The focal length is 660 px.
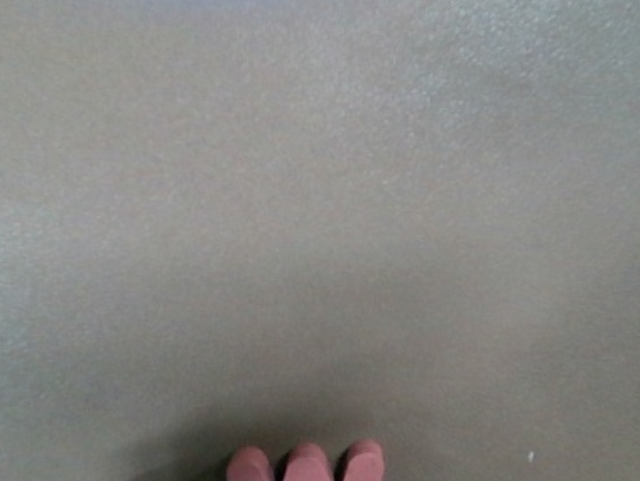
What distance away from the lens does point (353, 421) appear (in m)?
0.151

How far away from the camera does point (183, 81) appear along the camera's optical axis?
0.477 feet

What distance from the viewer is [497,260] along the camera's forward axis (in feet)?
0.484

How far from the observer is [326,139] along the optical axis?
14.6 centimetres

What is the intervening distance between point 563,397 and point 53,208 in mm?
125

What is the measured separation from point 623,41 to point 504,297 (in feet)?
0.203

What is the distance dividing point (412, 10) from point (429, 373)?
81mm

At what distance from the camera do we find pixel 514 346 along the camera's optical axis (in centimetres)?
14.9

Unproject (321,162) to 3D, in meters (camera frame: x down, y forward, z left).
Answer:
(-0.017, 0.146, 0.000)

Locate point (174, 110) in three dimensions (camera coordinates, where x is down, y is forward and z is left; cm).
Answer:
(-2.8, 14.6, 3.2)

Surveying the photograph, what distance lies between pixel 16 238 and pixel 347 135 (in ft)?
0.255

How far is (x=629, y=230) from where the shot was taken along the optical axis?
14.6 cm

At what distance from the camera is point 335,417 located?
0.151 metres

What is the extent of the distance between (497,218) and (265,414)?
0.229 feet

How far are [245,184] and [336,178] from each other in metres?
0.020

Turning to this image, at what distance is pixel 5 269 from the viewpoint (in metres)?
0.149

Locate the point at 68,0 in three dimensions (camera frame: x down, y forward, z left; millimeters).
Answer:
(-51, 144, 54)

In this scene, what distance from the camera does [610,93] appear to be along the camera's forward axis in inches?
5.68
